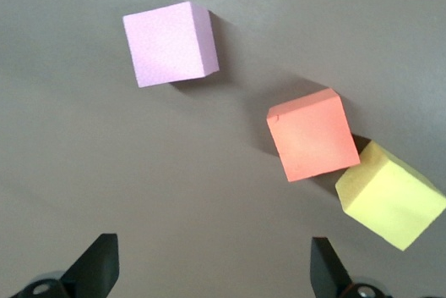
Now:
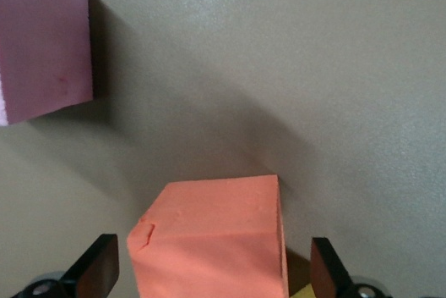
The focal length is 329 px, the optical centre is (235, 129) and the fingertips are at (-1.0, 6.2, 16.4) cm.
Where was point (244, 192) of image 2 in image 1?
[315, 97]
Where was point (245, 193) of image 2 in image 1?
[316, 97]
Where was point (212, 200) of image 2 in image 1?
[299, 103]
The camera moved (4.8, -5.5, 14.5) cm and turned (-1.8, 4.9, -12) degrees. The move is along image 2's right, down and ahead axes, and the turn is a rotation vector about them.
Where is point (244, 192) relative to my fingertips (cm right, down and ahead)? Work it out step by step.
In image 1: (315, 97)
Lens distortion: small
Without the rotation = (315, 97) rotated by (1.8, -4.9, 12) degrees = (292, 101)
Disparity in y = 101 - 192 = -91 px
Pixels from centre = 101 - 129 = -28 px
Depth = (focal length · move down - pixels from centre · move ahead) / disparity = (329 · (-5.5) - (-28) · 14.5) / (-91) = (-1809.5 - (-406)) / (-91) = -1403.5 / (-91) = 15.4 cm
Right of the camera = (x - centre x) · depth / focal length = (244 - 235) · 15.4 / 329 = 0.4 cm
Down from the camera = (y - centre y) · depth / focal length = (192 - 129) · 15.4 / 329 = 2.9 cm
From the fingertips = (right, down, depth) - fingertips = (0.4, 2.9, 15.4) - (-1.0, 6.2, 16.4) = (1.4, -3.3, -1.0) cm
If I closed now, would that point be between the fingertips? no
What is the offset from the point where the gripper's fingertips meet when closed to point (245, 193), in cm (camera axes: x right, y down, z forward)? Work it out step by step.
In image 1: (316, 97)
Lens distortion: small
Without the rotation = (316, 97) rotated by (1.8, -4.9, 12) degrees = (293, 102)
Disparity in y = 102 - 193 = -91 px
Pixels from centre = 102 - 129 = -27 px
Depth = (focal length · move down - pixels from centre · move ahead) / disparity = (329 · (-5.5) - (-27) · 14.5) / (-91) = (-1809.5 - (-391.5)) / (-91) = -1418 / (-91) = 15.6 cm
Right of the camera = (x - centre x) · depth / focal length = (245 - 235) · 15.6 / 329 = 0.5 cm
Down from the camera = (y - centre y) · depth / focal length = (193 - 129) · 15.6 / 329 = 3.0 cm
From the fingertips = (right, down, depth) - fingertips = (0.5, 3.0, 15.6) - (-1.0, 6.2, 16.4) = (1.5, -3.2, -0.8) cm
If I closed now, would that point be between the fingertips? no
